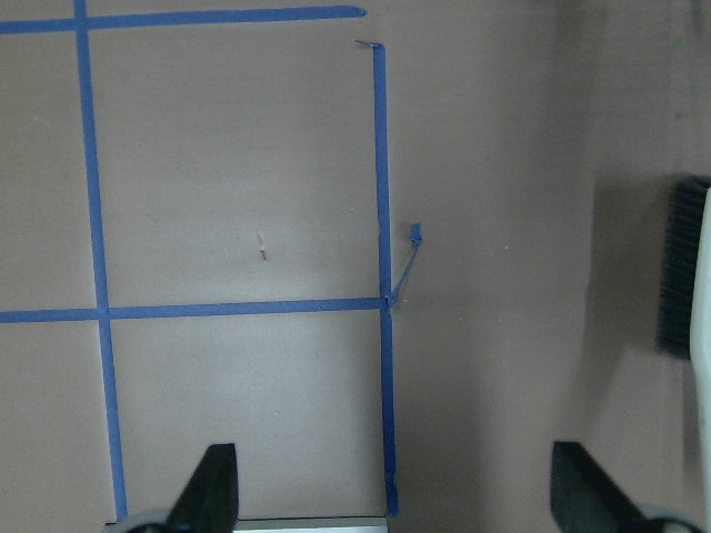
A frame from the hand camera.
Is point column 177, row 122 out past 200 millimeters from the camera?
Yes
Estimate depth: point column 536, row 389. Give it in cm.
44.5
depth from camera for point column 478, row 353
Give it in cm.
44.3
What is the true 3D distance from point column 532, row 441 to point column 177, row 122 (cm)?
40.6
